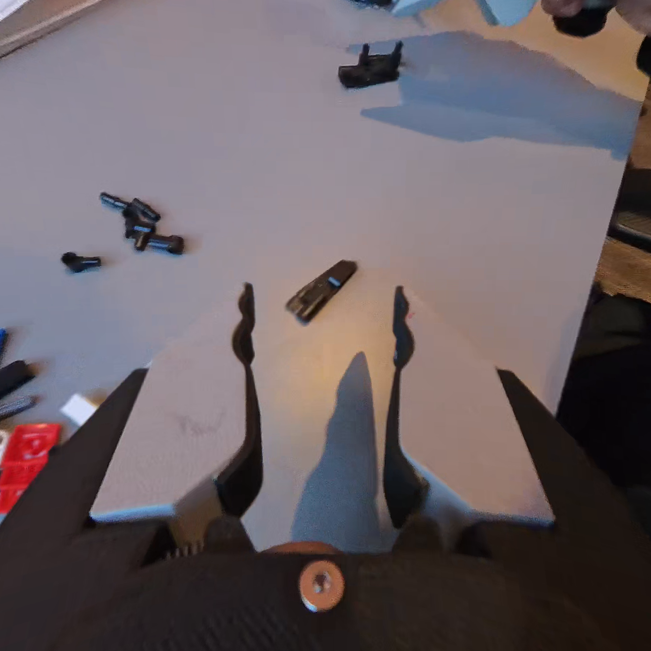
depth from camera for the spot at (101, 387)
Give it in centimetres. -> 17.0 centimetres
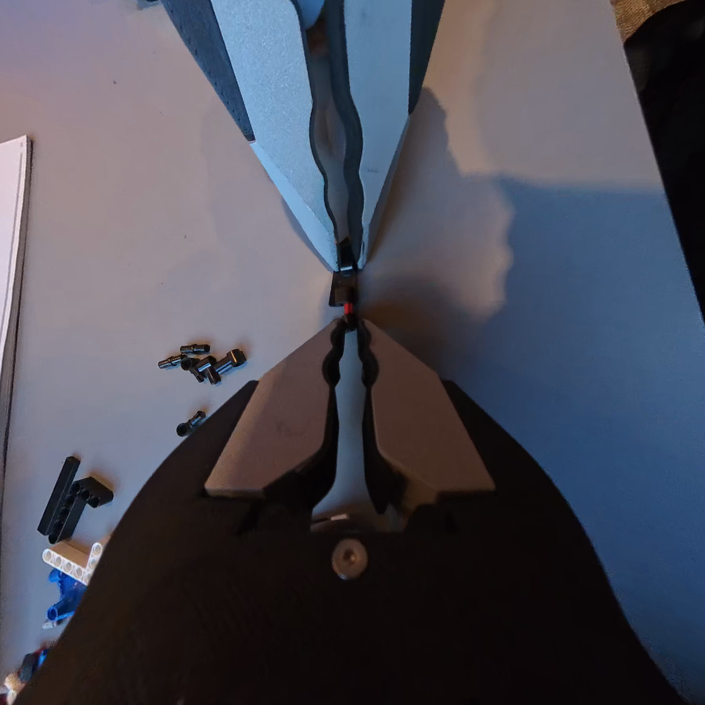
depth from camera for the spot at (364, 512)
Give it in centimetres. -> 14.5 centimetres
